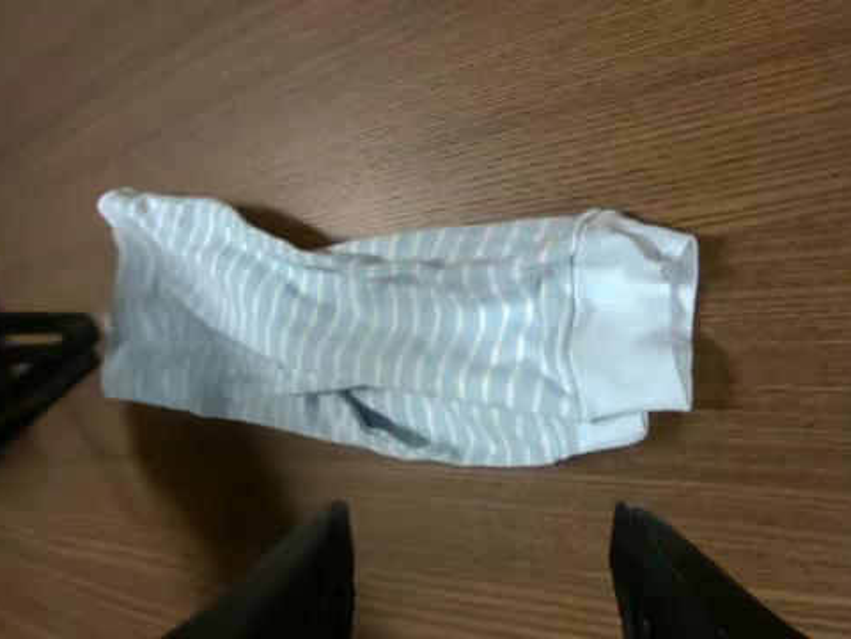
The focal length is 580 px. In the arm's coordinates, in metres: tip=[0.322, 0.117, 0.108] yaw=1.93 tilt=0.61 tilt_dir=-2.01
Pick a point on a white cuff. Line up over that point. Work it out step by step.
White cuff: at (633, 338)
Going straight down, the gripper lands at: (643, 419)
Offset right in the picture ≈ -0.003 m
Offset up in the picture ≈ 0.028 m
Picture right, in the arm's axes = (cos(yaw), sin(yaw)) = (cos(1.93), sin(1.93)) = (-0.352, 0.936)
Picture up, in the arm's axes = (-sin(yaw), cos(yaw)) = (-0.936, -0.352)
Move = offset right × picture right + offset up × picture up = -0.003 × (-0.352, 0.936) + 0.028 × (-0.936, -0.352) = (-0.025, -0.013) m
Goal = tip + move = (0.322, 0.117) + (-0.025, -0.013) = (0.297, 0.104) m
Length of the move = √((-0.025)² + (-0.013)²) = 0.028 m
Lined up to begin with (within 0.02 m)? 0.028 ≥ 0.02, so no
